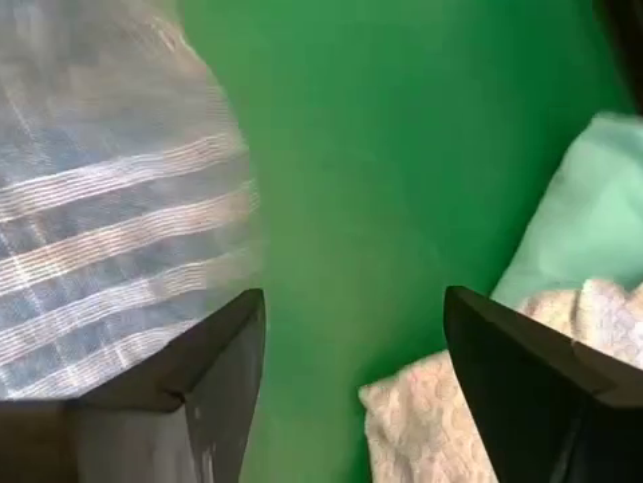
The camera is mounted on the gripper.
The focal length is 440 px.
Q: Determine whether the spot at 330,432 is positioned farther from the camera than the spot at 382,125.
A: No
Q: Estimate depth: the spot at 157,98. Reply in plain English.
A: In this image, the depth of the spot at 157,98 is roughly 0.156 m.
Q: Find the distance between the spot at 24,219 and the camera. Reply in plain English.
A: Along the camera's viewing axis, the spot at 24,219 is 0.135 m out.
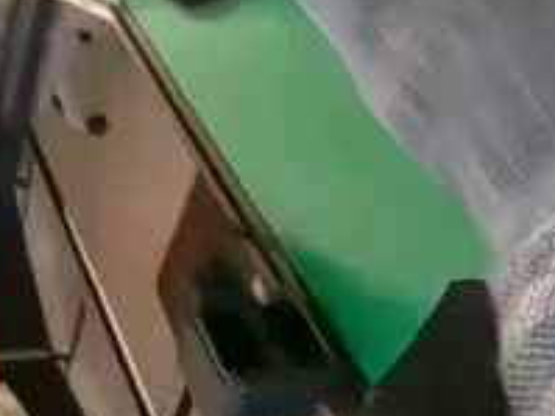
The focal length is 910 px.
Q: Determine whether the spot at 115,12 is positioned farther from the camera than the spot at 408,269.
A: Yes
Q: Estimate depth: the spot at 274,15. Reply in plain English.
A: In this image, the depth of the spot at 274,15 is roughly 0.389 m.
Q: Find the distance between the spot at 439,342 and the camera. Reply in plain English.
A: Along the camera's viewing axis, the spot at 439,342 is 0.084 m out.
